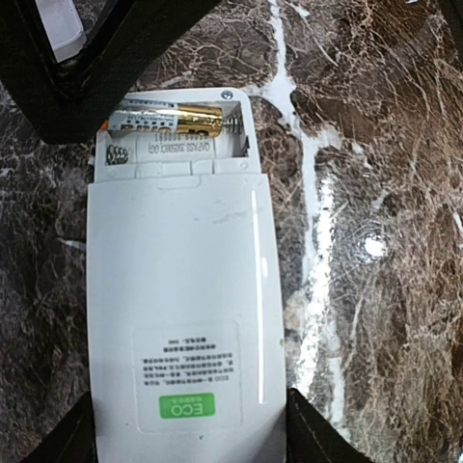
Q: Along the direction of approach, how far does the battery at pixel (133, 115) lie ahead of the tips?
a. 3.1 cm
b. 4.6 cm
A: b.
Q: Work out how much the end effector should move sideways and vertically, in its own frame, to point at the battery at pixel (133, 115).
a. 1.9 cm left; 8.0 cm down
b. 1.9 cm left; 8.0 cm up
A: b.
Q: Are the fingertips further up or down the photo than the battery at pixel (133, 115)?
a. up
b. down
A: b.
